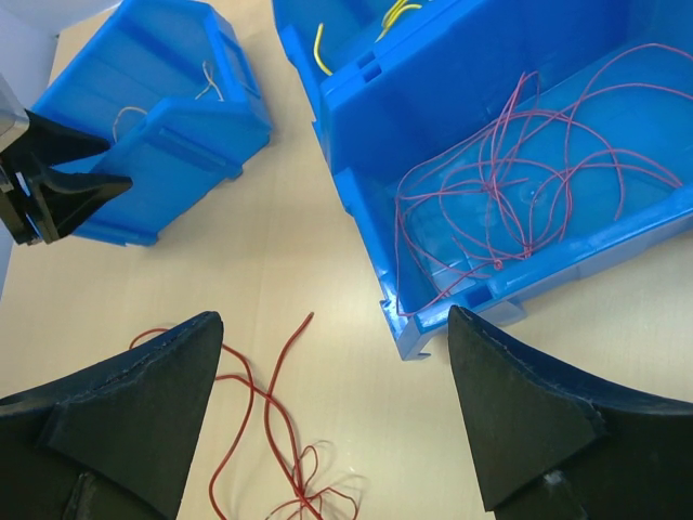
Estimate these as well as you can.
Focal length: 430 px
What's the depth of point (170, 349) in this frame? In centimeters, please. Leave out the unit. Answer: 10.6
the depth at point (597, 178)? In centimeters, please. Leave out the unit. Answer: 27.3
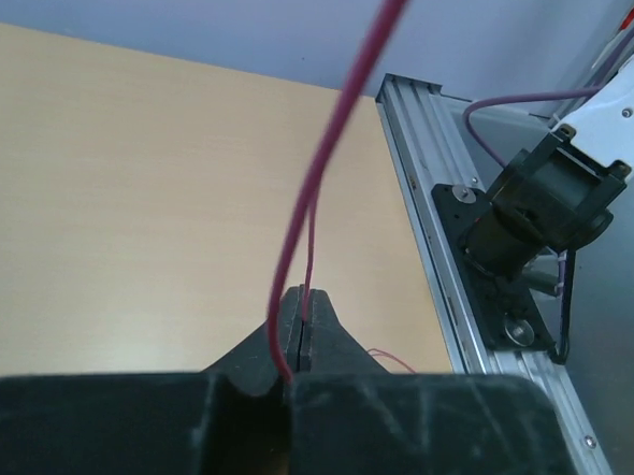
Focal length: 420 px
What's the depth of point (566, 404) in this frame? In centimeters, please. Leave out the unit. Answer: 35.3
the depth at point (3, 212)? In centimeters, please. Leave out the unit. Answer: 32.2
